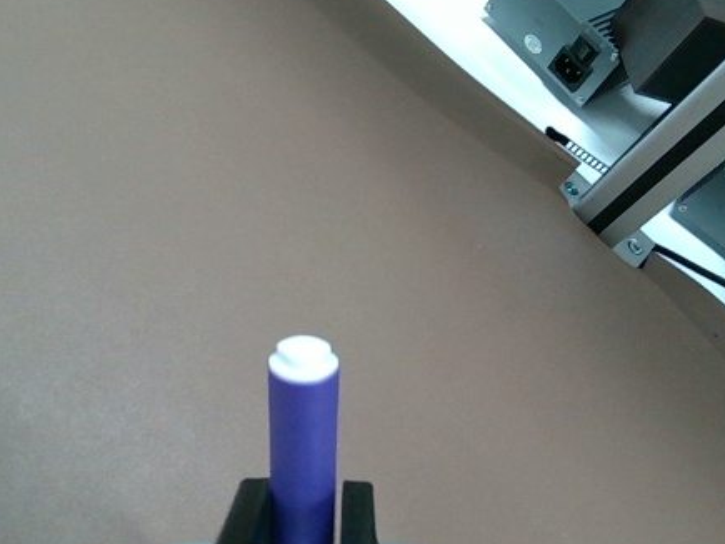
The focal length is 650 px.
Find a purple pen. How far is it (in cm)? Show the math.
Pixel: (305, 419)
Edge pixels: (272, 502), (335, 502)
Span in the image = 335 - 272 = 63 px
Real span ~ 1.4 cm
Depth = focal length * real span / span in the image = 650 * 1.4 / 63 = 14.4 cm
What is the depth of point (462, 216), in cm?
41.0
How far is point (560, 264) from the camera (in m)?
0.415
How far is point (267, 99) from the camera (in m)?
0.409
